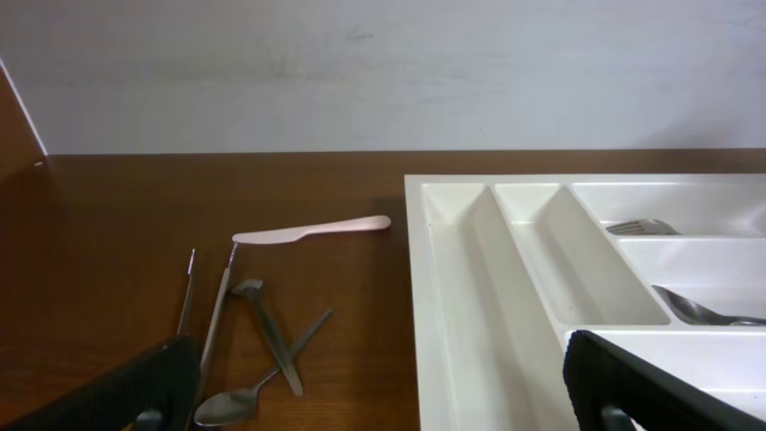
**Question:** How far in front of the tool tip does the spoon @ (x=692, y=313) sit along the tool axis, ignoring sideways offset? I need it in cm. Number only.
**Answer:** 18.2

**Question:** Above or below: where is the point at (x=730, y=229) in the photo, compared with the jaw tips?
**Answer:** above

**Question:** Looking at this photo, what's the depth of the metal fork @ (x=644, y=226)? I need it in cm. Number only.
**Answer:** 42.8

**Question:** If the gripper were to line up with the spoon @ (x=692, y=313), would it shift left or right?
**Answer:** right

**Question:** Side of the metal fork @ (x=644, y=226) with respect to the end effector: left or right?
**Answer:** right

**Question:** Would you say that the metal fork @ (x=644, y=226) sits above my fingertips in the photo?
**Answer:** yes

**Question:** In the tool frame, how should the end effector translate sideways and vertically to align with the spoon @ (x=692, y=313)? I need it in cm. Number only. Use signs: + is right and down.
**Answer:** [25.6, 14.1]

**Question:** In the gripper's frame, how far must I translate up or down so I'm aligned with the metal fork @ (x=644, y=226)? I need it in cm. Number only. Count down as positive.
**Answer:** 12.6

